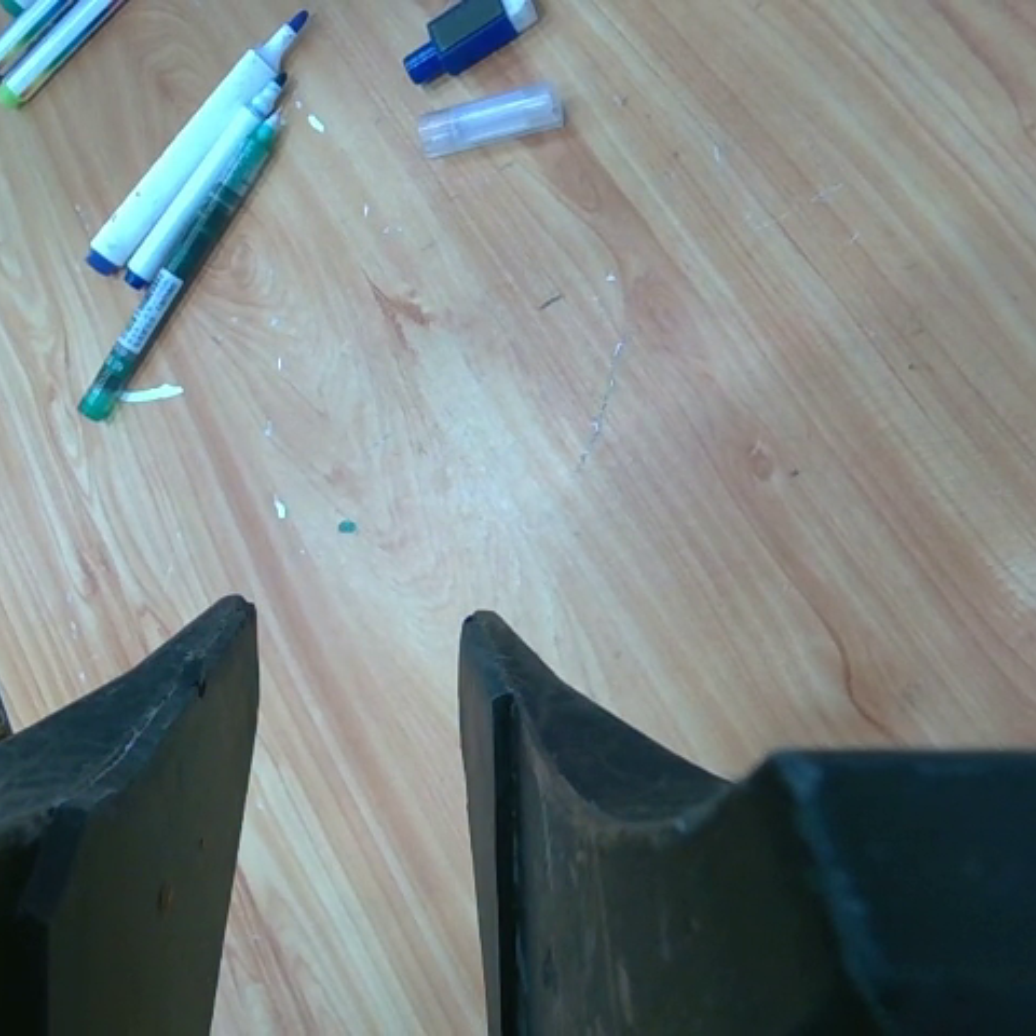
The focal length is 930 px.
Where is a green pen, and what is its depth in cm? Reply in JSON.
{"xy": [162, 296], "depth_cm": 31.2}
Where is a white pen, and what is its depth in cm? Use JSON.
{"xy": [175, 221], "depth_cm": 31.1}
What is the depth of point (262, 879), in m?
0.281
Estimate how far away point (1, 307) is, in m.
0.359
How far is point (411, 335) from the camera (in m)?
0.276
